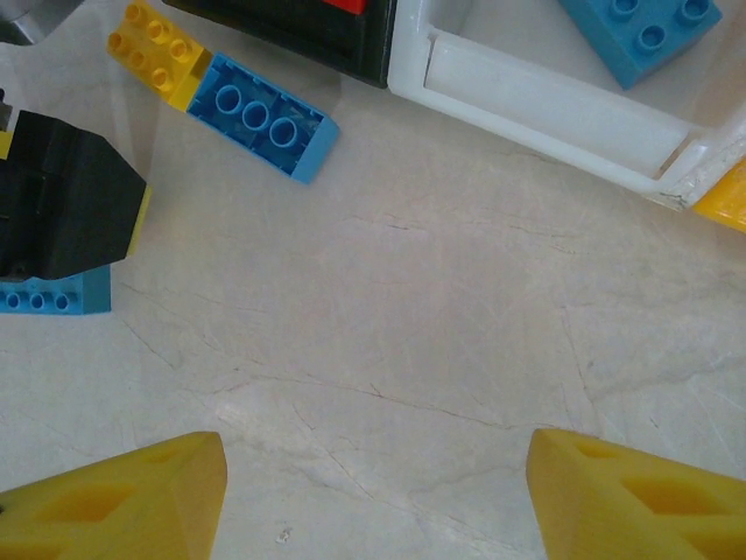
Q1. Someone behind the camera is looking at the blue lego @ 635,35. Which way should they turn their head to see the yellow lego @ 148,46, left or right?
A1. Left

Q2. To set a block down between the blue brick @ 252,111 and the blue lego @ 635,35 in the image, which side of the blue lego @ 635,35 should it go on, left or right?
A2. Left

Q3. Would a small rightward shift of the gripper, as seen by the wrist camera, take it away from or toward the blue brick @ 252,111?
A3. Away from

